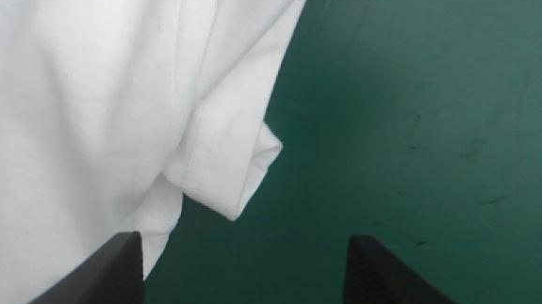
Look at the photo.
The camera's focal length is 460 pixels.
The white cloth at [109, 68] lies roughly 0.09 m from the fingertips.
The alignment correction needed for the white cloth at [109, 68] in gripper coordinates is 0.05 m to the left and 0.04 m up.
